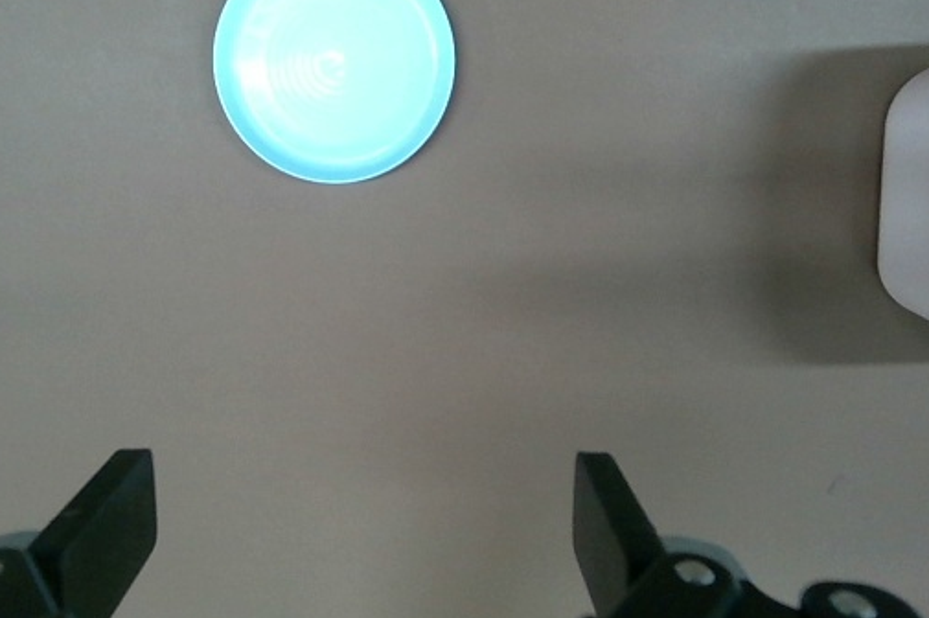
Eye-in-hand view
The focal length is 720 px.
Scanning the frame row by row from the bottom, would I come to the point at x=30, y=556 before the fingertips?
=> yes
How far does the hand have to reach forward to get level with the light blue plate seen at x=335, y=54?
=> approximately 0.409 m
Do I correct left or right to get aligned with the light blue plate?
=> left
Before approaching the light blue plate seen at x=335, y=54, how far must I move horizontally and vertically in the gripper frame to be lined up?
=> left: 0.048 m; up: 0.159 m
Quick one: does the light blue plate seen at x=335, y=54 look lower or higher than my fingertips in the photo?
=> higher
